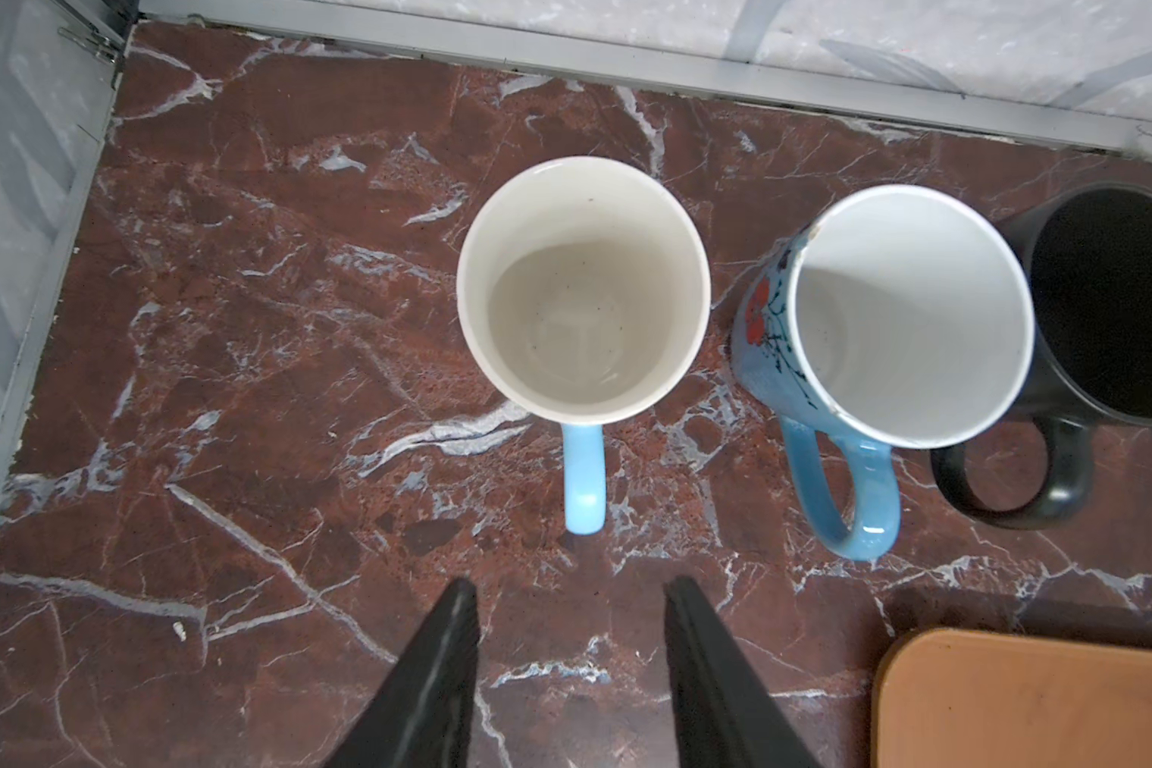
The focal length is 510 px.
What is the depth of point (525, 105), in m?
0.29
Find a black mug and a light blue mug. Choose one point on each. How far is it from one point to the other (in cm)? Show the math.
Black mug: at (1133, 288), depth ≈ 20.2 cm
Light blue mug: at (886, 320), depth ≈ 21.9 cm
Gap across the image ≈ 8.9 cm
Depth gap = 21.9 − 20.2 = 1.7 cm
Distance = √(gap across the image² + depth gap²) = √(8.9² + 1.7²) = 9.1 cm
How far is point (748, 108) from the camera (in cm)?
29.1
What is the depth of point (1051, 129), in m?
0.31
